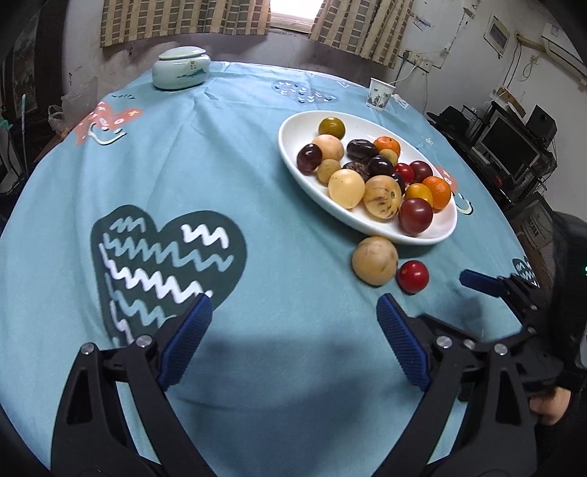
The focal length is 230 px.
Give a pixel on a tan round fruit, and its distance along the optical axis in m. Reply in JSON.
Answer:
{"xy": [374, 261], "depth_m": 0.170}

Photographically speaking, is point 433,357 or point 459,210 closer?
point 433,357

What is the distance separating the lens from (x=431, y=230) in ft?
0.781

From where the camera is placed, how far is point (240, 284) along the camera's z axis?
0.525 ft

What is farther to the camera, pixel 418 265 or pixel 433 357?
pixel 418 265

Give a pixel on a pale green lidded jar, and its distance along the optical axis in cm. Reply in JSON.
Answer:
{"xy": [182, 68], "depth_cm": 32.5}

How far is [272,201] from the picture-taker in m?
0.218

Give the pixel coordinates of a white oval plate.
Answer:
(437, 231)

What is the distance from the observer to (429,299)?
0.622 ft

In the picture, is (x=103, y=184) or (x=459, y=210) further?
(x=459, y=210)

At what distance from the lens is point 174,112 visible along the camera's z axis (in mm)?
293

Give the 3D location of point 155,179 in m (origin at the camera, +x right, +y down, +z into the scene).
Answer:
(-0.146, -0.057, 0.201)

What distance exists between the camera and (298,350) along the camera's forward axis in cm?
13.9

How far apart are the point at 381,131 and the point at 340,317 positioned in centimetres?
31.9

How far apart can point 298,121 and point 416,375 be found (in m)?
0.303

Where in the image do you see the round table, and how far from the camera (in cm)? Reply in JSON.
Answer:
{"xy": [257, 147], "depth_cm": 26.9}

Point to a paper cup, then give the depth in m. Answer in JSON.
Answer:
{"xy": [380, 94], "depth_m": 0.482}

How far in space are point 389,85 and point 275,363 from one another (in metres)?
0.635

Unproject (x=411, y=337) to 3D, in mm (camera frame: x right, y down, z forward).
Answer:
(48, 42, 75)

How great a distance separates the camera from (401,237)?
0.599 feet

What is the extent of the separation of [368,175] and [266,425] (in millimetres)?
253

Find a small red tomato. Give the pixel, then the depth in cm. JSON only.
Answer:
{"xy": [414, 276], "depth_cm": 17.6}

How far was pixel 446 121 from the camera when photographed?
1.004 metres
